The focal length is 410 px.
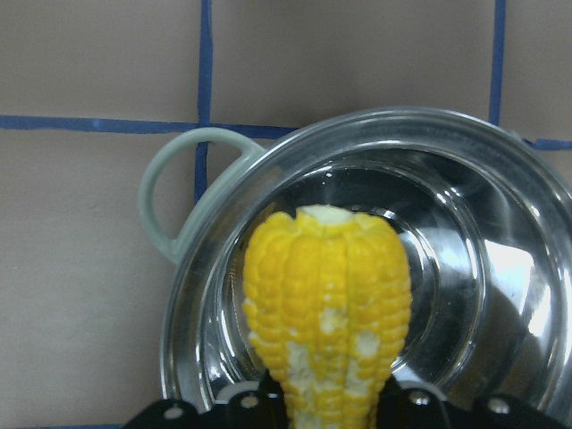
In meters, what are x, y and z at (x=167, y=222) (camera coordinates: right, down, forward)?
(-0.093, 0.005, 0.320)

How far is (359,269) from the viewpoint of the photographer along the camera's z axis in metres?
0.102

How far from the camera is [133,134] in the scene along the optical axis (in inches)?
12.27

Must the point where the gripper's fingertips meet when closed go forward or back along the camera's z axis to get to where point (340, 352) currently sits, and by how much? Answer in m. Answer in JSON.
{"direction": "back", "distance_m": 0.057}

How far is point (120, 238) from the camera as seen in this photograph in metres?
0.316

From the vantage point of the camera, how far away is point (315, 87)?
328mm

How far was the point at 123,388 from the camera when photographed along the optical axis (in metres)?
0.326

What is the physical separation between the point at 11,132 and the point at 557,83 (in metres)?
0.439

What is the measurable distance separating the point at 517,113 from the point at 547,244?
160 mm

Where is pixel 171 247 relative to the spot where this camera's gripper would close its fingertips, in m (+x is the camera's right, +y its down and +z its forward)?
(-0.069, -0.042, 0.040)

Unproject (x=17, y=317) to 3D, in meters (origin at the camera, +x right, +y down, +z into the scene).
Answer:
(-0.204, 0.077, 0.311)

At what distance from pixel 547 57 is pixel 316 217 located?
347mm

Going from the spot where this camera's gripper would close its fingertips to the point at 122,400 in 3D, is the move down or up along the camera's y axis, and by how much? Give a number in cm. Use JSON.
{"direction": "down", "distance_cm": 8.8}

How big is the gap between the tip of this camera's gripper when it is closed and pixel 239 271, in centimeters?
9.8

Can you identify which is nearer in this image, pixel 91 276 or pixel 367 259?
pixel 367 259

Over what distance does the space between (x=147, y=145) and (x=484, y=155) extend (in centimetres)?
23.2

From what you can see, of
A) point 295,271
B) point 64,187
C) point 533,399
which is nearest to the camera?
point 295,271

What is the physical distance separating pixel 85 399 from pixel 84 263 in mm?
108

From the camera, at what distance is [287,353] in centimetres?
10.6

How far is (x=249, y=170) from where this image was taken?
0.630 ft

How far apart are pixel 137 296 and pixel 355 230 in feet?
0.849

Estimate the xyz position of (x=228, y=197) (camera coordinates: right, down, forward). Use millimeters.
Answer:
(-28, -9, 191)

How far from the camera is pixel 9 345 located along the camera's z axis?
31.2 centimetres

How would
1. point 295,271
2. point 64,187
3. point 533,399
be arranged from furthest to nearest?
point 64,187 → point 533,399 → point 295,271

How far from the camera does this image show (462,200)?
0.277 metres

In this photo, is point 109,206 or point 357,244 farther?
point 109,206

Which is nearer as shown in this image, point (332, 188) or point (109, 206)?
point (332, 188)
